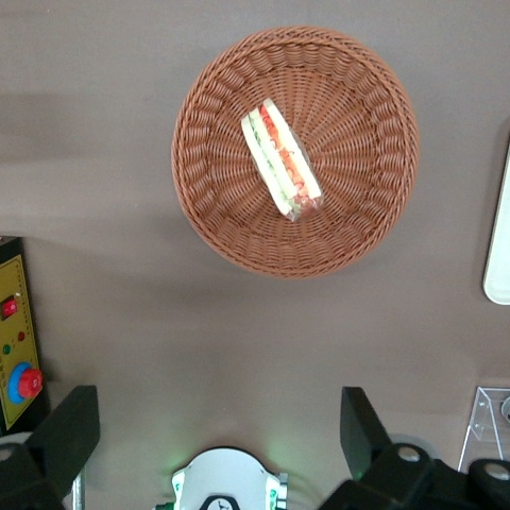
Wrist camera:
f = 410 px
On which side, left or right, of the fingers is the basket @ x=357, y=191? Right
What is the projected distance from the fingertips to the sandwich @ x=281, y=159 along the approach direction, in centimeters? 31 centimeters
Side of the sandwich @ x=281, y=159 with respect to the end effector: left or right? Right
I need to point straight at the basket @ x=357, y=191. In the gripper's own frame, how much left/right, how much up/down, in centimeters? Right by 15 centimeters, up by 8 centimeters
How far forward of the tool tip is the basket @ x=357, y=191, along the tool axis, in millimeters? 396 millimeters
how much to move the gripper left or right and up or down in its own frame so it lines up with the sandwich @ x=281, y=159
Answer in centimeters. Right by 4 centimeters, up by 11 centimeters
